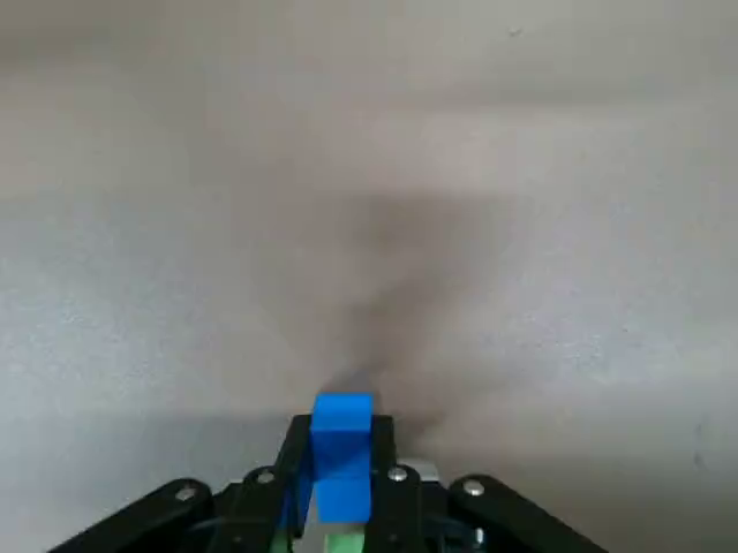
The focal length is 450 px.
I'd like the distance from the camera to the blue cube seen at (343,444).
[a] 6.0cm
[b] 13.2cm
b
Is point (675,454) in front of point (502,183), as seen from the camera?
[a] No
[b] Yes
a
What depth would a depth sensor at the camera report for point (174,531)?
[a] 27.2cm
[b] 16.1cm
[c] 5.7cm
[d] 9.6cm
d
Looking at this photo, is point (241,186) or point (218,386) farther from where the picture was taken?
[a] point (218,386)
[b] point (241,186)
a
In this picture, how far from the camera is point (456,89)?
[a] 6.1cm
[b] 54.1cm
[c] 12.7cm
[d] 26.2cm
c
Give me the range from the camera to point (665,220).
[a] 38.8cm
[b] 13.4cm
[c] 27.2cm
[d] 19.1cm
b
Based on this photo, what's the distance between point (456,89) and the blue cube seen at (343,444)?
[a] 10.8cm
[b] 6.4cm
[c] 18.2cm
[d] 30.6cm
a
